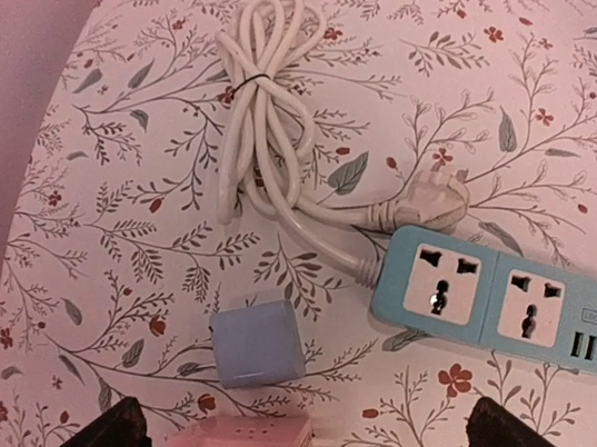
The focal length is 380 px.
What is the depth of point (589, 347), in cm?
15.7
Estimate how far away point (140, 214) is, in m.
0.242
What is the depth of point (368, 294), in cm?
20.8
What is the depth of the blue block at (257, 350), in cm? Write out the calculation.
Physical size ≈ 4.0 cm
Opposite edges: (249, 307), (264, 384)
Apparent size = √((264 - 249)² + (384 - 307)²) = 78 px
Depth = focal length · physical size / apparent size = 380 · 4.0 / 78 = 19.5 cm
